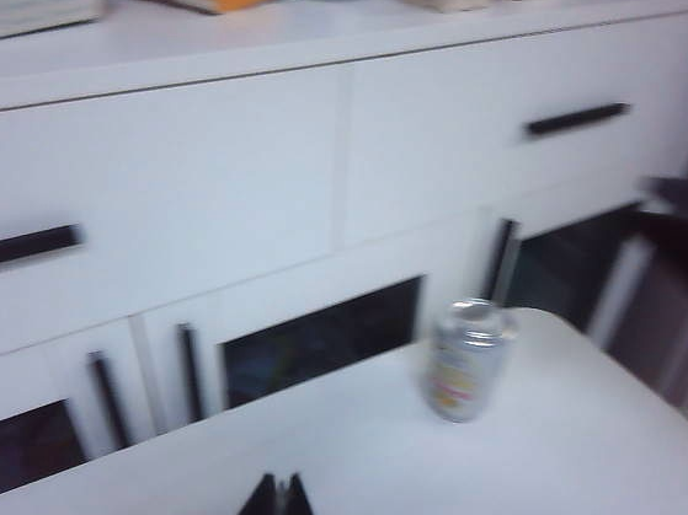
### Can you estimate how far point x=506, y=434 is from point x=239, y=75?
A: 0.205 m B: 0.401 m C: 0.784 m D: 1.534 m
B

### What is the distance between the camera and point x=393, y=118?
A: 1.011 m B: 3.982 m C: 0.509 m D: 2.006 m
C

### what is distance of point x=686, y=12 to the camera
A: 0.380 m B: 1.089 m C: 0.643 m
C

### What depth does the camera see point x=506, y=434 at?
A: 0.535 m B: 0.931 m
A

### What distance separates point x=267, y=189 from the camera?
A: 0.308 m B: 0.749 m C: 0.480 m
C

### Let me know the depth of point x=112, y=96.
A: 0.181 m B: 0.376 m
B

### Need depth of point x=291, y=248 from the camera.
A: 0.532 m B: 0.975 m C: 1.787 m D: 3.276 m
A

